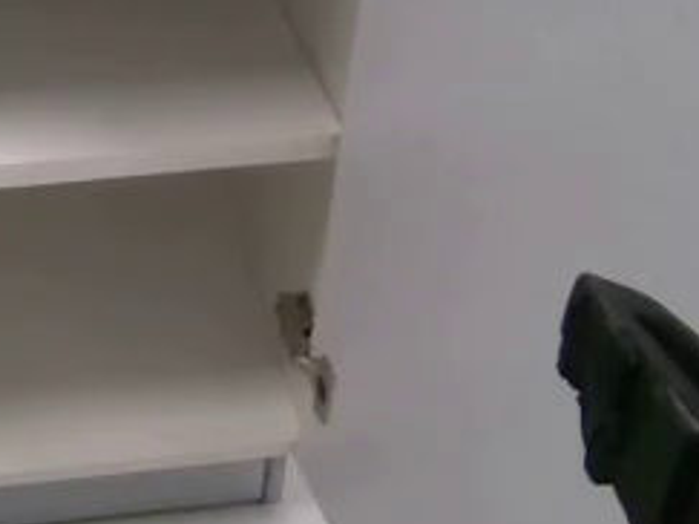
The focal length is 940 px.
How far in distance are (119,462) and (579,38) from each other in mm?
468

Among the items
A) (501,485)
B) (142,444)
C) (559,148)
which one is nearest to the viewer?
(559,148)

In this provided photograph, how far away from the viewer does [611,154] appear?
365 mm

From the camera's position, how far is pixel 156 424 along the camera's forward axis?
0.709 meters

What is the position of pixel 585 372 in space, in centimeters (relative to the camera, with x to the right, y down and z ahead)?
(2.9, 1.5, 12.8)

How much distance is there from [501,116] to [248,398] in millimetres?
386

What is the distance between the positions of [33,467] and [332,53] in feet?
1.205

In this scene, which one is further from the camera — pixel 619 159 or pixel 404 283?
pixel 404 283

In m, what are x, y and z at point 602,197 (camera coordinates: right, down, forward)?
(0.090, -0.023, 0.374)

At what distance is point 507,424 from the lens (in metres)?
0.462

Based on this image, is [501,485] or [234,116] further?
[234,116]

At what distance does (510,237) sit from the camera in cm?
43.4

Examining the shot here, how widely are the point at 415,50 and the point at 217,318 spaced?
37.4 centimetres

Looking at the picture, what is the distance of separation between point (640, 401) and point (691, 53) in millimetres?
234

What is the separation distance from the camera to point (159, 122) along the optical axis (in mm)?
557

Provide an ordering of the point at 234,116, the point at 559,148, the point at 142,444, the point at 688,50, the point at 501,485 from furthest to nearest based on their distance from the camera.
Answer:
1. the point at 142,444
2. the point at 234,116
3. the point at 501,485
4. the point at 559,148
5. the point at 688,50

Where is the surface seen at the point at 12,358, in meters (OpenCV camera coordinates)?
(-0.275, 0.079, 0.733)

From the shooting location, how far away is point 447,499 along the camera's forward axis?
1.743ft

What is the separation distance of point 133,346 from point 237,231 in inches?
5.78

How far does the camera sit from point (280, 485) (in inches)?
31.41

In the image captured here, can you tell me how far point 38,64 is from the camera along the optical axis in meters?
0.590

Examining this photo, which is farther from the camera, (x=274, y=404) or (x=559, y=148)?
(x=274, y=404)

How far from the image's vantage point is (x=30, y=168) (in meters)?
0.511
